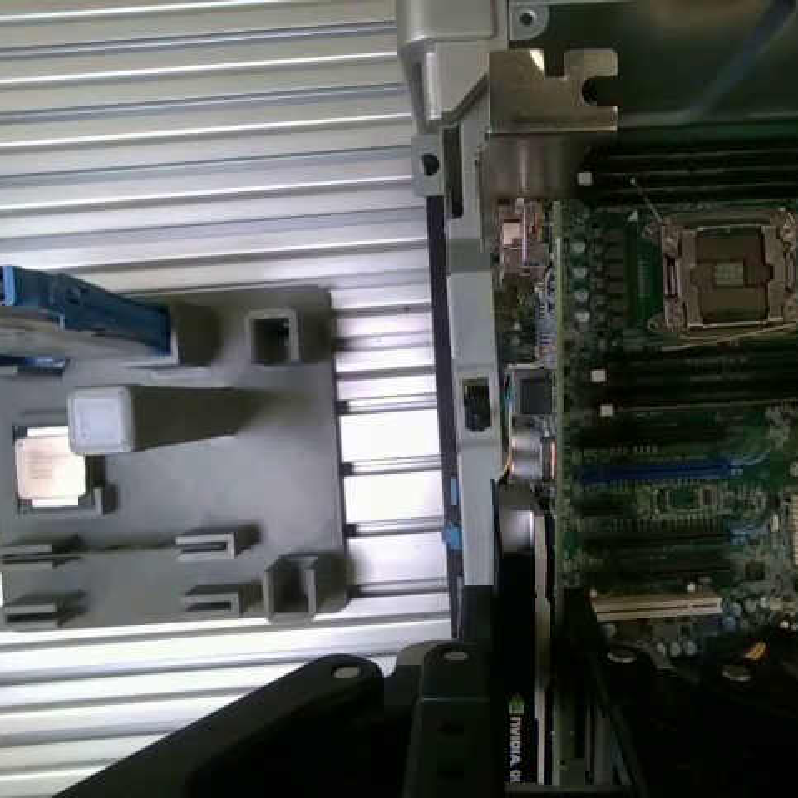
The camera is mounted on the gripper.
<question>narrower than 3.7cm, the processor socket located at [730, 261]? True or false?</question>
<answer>false</answer>
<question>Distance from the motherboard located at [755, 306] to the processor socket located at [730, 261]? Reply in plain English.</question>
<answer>Going straight from the processor socket located at [730, 261] to the motherboard located at [755, 306] covers 3.1cm.</answer>
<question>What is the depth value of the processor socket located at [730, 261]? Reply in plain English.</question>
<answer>Measured from the camera, the processor socket located at [730, 261] is 39.3cm away.</answer>
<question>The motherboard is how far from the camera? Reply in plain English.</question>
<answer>In camera coordinates, the motherboard has a depth of 39.3cm.</answer>
